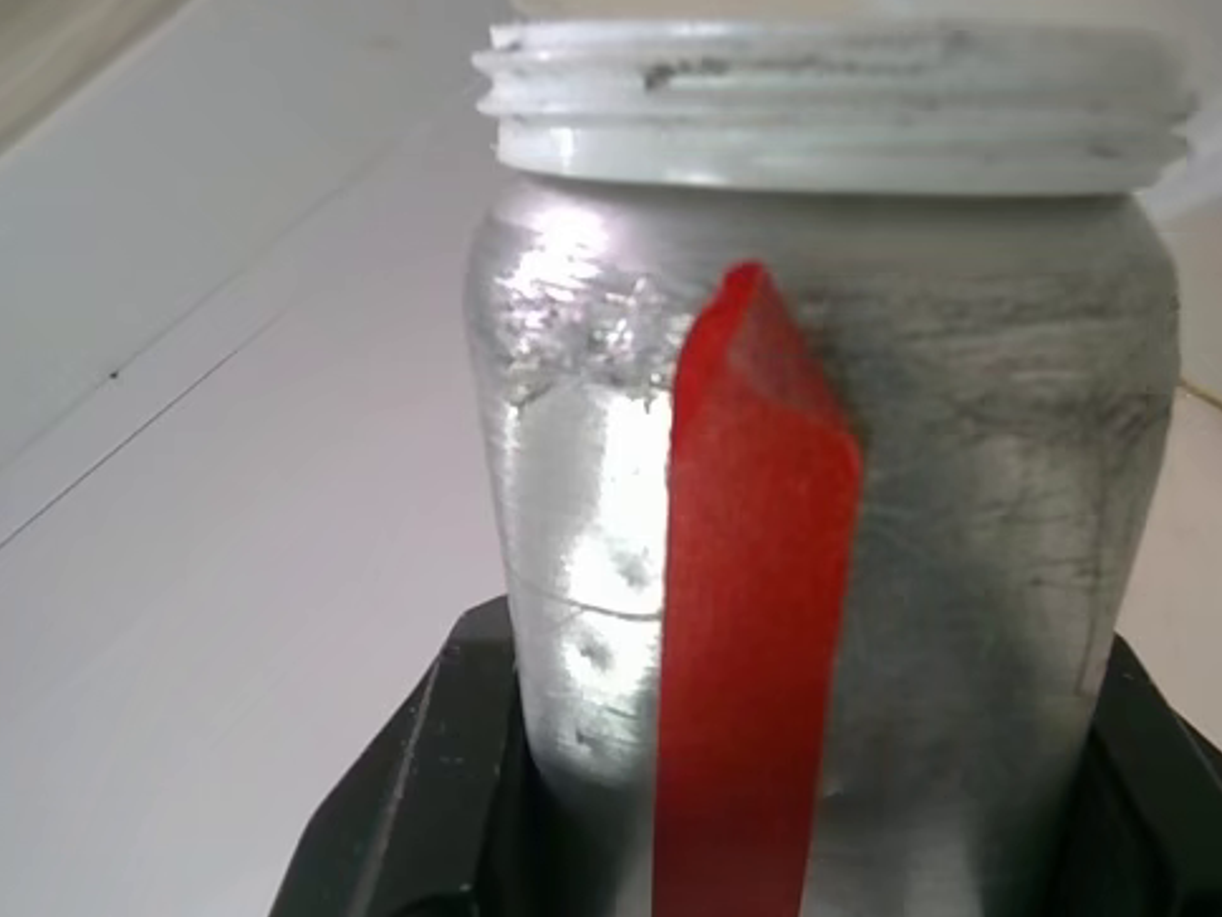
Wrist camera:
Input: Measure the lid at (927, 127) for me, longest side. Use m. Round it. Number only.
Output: 0.04
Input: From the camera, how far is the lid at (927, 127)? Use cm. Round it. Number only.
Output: 5
